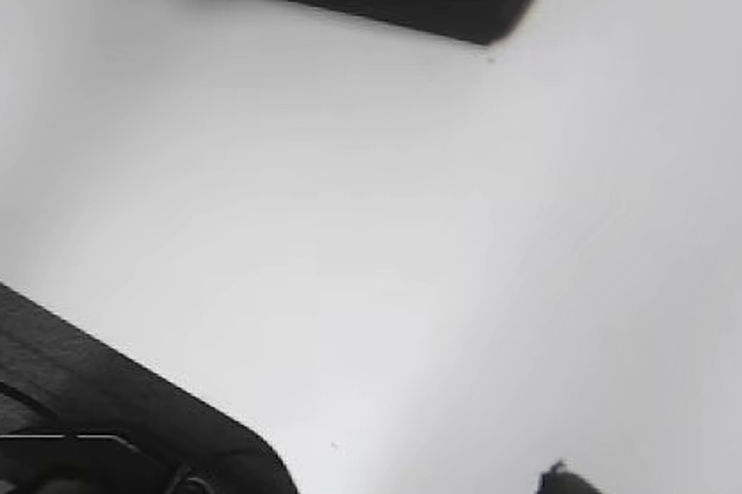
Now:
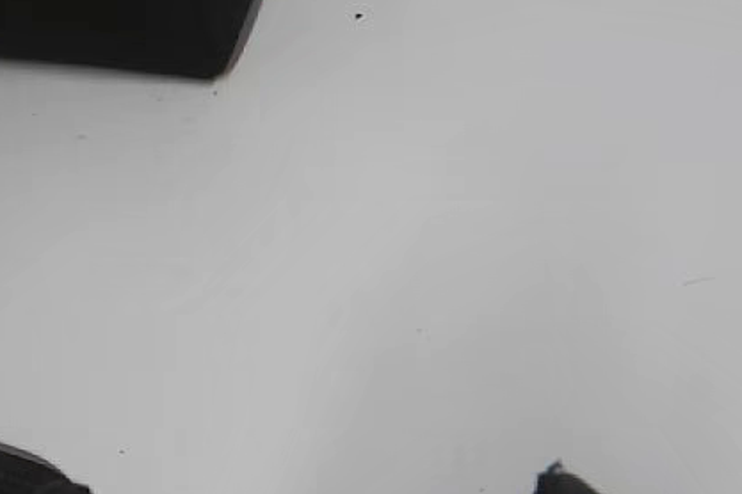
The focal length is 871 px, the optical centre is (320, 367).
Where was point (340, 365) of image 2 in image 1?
[566, 392]
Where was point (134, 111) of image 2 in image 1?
[403, 74]
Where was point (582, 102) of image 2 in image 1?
out of view
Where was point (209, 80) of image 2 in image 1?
[483, 46]
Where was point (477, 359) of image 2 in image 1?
[712, 414]
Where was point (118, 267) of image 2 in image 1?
[364, 249]
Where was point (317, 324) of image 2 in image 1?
[550, 344]
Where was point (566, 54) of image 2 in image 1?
out of view
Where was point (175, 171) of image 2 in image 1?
[434, 151]
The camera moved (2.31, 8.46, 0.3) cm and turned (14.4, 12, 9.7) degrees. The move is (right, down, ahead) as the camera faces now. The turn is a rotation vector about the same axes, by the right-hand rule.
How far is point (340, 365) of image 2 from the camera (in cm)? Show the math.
Same point in image 1: (566, 392)
Lens distortion: small
Corrected for the turn = (566, 392) rotated by (-14.4, -12, -9.7) degrees = (402, 585)
Disparity in y = 585 - 365 = 220 px
Pixels from centre = 585 - 367 = 218 px
Depth = (focal length * move down - pixels from centre * move ahead) / disparity = (871 * 8.46 - 218 * 0.3) / 220 = (7368.66 - 65.4) / 220 = 7303.26 / 220 = 33.2 cm
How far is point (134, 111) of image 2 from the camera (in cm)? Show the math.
Same point in image 1: (403, 74)
Lens distortion: small
Corrected for the turn = (403, 74) rotated by (-14.4, -12, -9.7) degrees = (190, 308)
Disparity in y = 308 - 111 = 197 px
Pixels from centre = 308 - 367 = -59 px
Depth = (focal length * move down - pixels from centre * move ahead) / disparity = (871 * 8.46 - (-59) * 0.3) / 197 = (7368.66 - (-17.7)) / 197 = 7386.36 / 197 = 37.5 cm
